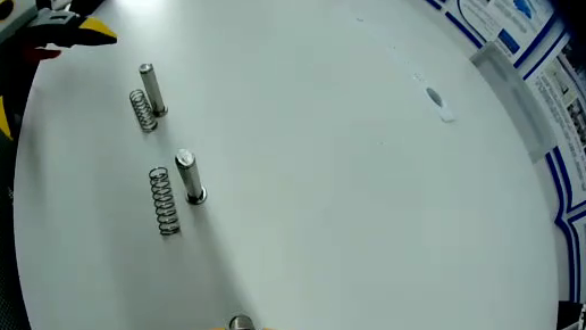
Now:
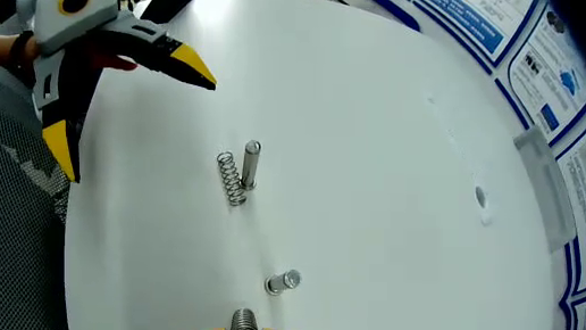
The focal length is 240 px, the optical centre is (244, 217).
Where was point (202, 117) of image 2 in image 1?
[121, 73]
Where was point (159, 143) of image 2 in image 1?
[85, 104]
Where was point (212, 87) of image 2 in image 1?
[114, 40]
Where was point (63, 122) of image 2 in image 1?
[0, 97]
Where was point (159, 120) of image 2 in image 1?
[85, 87]
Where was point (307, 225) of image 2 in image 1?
[224, 133]
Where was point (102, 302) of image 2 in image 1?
[47, 253]
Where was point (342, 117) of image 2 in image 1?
[256, 42]
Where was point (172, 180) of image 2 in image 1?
[96, 128]
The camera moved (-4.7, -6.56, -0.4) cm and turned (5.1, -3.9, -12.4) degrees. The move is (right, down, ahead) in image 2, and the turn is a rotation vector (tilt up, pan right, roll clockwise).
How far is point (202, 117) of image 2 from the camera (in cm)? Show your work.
Same point in image 1: (121, 73)
Lens distortion: too large to triangulate
Depth ~ 25.1 cm
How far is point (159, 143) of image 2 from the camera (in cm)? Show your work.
Same point in image 1: (85, 104)
Lens distortion: too large to triangulate
Depth ~ 23.6 cm
